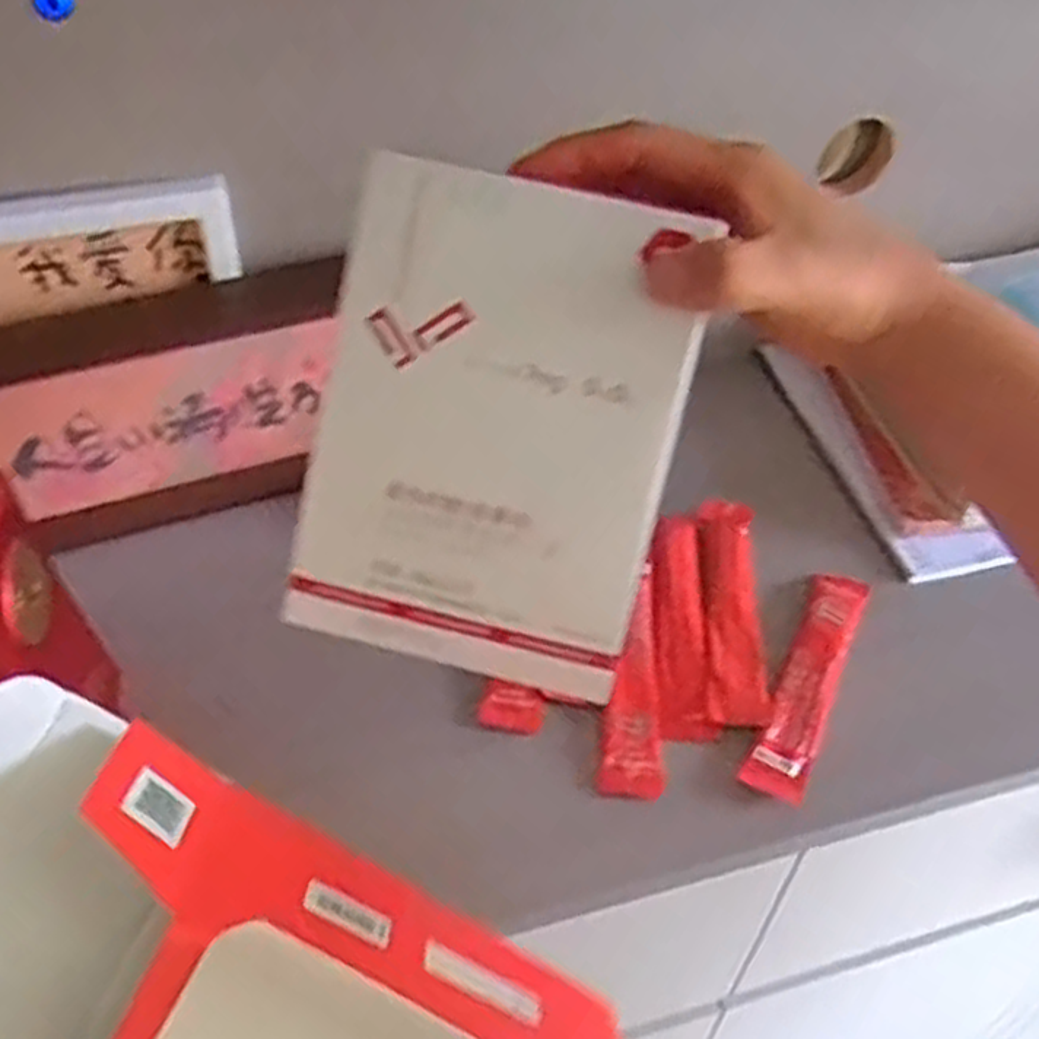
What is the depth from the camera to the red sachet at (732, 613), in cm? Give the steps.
Edges: (723, 500), (742, 727)
True size parallel to the image plane ≈ 12.0 cm
Apparent size = √((742 − 723)² + (727 − 500)²) = 228 px
Focal length ≈ 1040 px
Distance from the camera = focal length × true size ÷ apparent size = 1040 × 12.0 ÷ 228 = 54.7 cm
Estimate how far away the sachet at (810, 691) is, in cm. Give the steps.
Edges: (850, 578), (766, 795)
True size parallel to the image plane ≈ 11.6 cm
Apparent size = √((850 − 766)² + (795 − 578)²) = 233 px
Distance from the camera = focal length × true size ÷ apparent size = 1040 × 11.6 ÷ 233 = 51.8 cm
